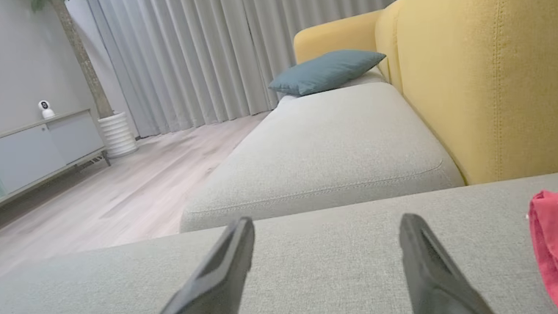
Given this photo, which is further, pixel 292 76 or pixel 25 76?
pixel 25 76

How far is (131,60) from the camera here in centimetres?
413.1

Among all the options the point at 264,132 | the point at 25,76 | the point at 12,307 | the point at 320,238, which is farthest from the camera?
the point at 25,76

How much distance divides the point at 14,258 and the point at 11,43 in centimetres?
200.2

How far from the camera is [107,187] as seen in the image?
256.2 cm

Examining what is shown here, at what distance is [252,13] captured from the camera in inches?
147.27

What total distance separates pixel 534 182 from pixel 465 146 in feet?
0.73

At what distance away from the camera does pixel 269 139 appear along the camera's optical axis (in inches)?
38.30

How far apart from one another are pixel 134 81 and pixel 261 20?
5.055 ft

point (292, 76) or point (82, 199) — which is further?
point (82, 199)

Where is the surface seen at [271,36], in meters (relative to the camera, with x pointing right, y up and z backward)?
(-0.065, 1.188, -3.773)

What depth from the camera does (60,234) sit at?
73.87 inches

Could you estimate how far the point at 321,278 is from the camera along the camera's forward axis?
1.013 ft

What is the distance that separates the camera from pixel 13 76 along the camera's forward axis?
296.1 cm

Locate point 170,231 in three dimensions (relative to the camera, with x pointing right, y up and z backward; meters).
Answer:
(-0.440, -0.307, -1.514)

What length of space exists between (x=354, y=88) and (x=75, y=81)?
9.694ft

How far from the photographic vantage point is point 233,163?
0.86m

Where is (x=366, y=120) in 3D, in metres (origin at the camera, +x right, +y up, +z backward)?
(0.221, 0.092, -0.909)

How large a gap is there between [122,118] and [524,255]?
3.72 m

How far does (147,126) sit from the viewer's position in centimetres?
433.3

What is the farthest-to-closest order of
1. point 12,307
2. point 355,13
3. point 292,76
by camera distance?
point 355,13, point 292,76, point 12,307

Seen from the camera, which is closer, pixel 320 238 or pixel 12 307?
pixel 320 238

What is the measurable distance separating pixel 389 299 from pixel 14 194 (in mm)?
2717
